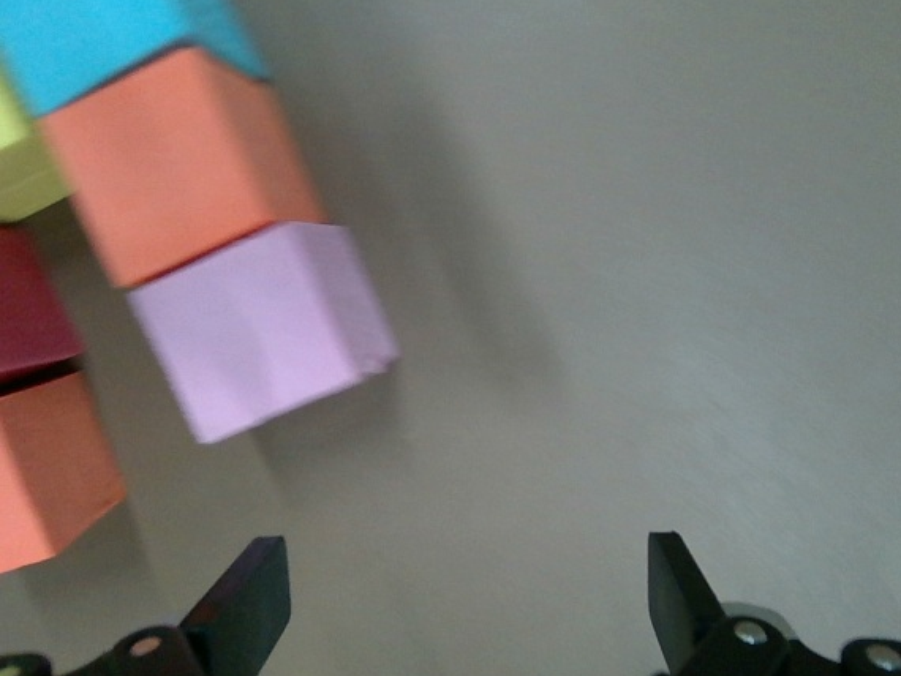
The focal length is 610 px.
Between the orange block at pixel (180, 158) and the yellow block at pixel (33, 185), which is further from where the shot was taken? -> That's the yellow block.
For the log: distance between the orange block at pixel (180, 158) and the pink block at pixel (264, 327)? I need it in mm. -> approx 63 mm
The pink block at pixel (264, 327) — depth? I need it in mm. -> It's about 209 mm away.
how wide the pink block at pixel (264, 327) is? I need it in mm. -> Roughly 59 mm.
